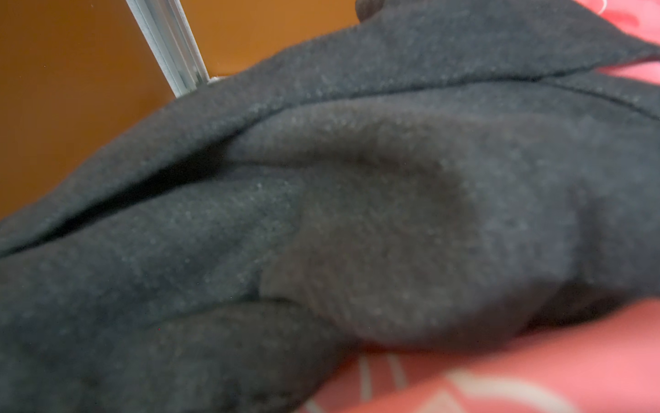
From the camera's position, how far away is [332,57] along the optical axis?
65 millimetres

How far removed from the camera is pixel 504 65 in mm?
62

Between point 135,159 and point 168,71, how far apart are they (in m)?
0.457

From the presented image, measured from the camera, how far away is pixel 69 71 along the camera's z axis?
0.332 meters

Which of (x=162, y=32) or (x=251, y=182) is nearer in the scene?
(x=251, y=182)

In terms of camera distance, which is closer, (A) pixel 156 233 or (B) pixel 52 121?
(A) pixel 156 233

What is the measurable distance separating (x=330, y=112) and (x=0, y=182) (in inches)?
14.03

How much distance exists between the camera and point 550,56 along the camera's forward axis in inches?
2.46

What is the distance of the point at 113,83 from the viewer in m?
0.378

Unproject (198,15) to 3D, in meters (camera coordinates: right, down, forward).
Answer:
(-0.172, -0.234, 0.429)

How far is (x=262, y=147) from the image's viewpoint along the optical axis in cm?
6.2

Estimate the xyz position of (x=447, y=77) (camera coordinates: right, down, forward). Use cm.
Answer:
(2.4, -2.4, 6.1)

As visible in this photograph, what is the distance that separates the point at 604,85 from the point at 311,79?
0.058 meters

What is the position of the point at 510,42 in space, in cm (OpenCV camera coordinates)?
(3.9, -3.3, 6.5)

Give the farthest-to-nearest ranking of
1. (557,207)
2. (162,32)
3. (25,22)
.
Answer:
(162,32) → (25,22) → (557,207)

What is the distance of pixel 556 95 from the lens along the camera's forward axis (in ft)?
0.190

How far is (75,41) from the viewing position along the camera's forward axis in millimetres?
337

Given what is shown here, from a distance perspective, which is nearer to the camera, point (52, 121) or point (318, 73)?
point (318, 73)

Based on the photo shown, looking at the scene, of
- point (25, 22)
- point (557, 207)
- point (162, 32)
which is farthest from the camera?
point (162, 32)

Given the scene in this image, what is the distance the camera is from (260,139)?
6.2 cm

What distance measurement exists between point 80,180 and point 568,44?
4.15 inches

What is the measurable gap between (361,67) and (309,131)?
1.7cm

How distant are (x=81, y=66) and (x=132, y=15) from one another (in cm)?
9.8
